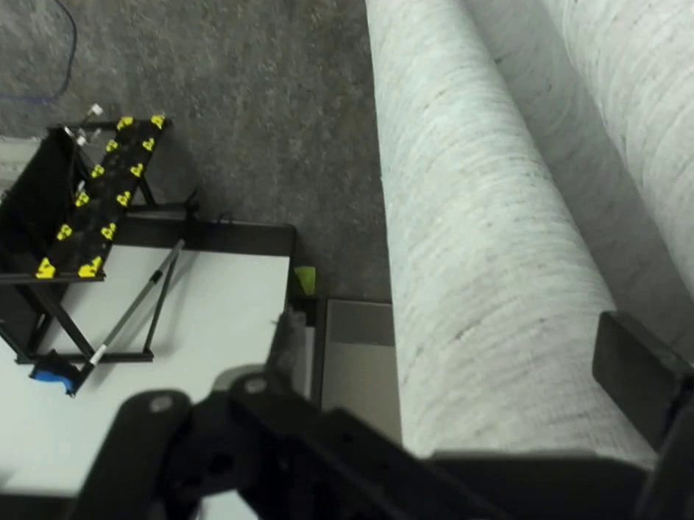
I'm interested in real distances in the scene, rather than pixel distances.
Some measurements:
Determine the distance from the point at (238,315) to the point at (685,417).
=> approx. 1.82 metres
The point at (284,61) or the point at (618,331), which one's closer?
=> the point at (618,331)
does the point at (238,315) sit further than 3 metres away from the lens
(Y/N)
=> N
